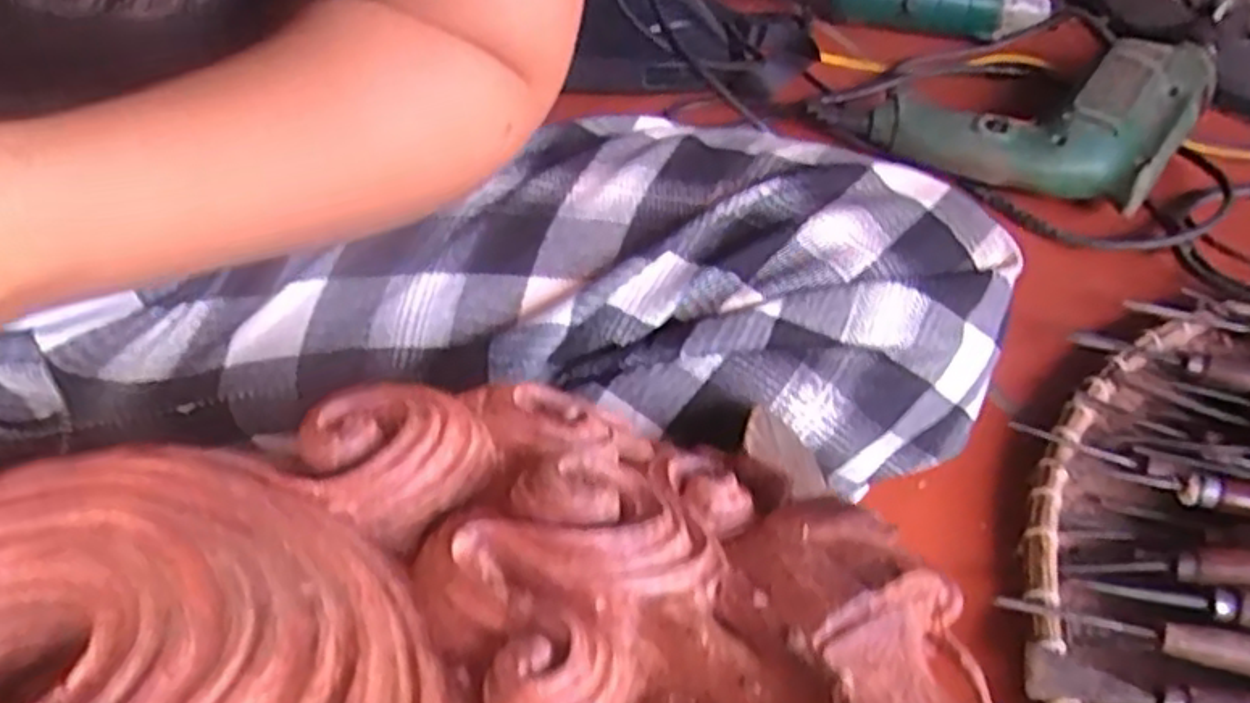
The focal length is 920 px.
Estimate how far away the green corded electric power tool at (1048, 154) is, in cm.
64.1
